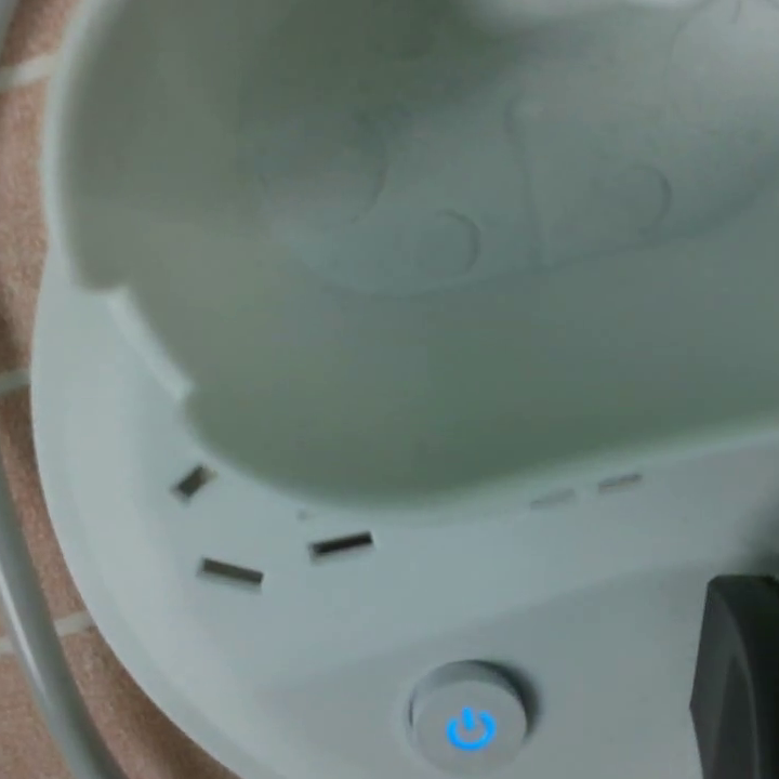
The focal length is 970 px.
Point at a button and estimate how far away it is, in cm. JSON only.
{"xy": [470, 721], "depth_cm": 12.9}
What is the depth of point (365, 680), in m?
0.130
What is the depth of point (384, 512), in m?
0.062
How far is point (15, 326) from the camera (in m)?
0.144
